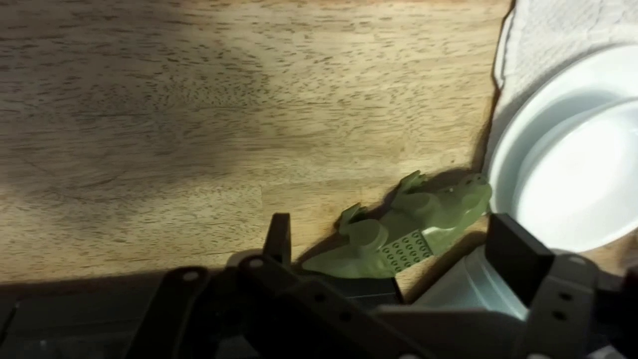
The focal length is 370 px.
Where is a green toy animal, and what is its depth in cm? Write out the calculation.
Pixel: (415, 232)
Edge pixels: (320, 272), (486, 180)
Size in pixels = √((486 − 320)² + (272 − 180)²) = 190 px
Real size ≈ 15.1 cm
Depth = focal length × real size ÷ size in pixels = 370 × 15.1 ÷ 190 = 29.4 cm
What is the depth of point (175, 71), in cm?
23.1
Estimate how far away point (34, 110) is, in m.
0.229
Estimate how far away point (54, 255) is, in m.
0.287
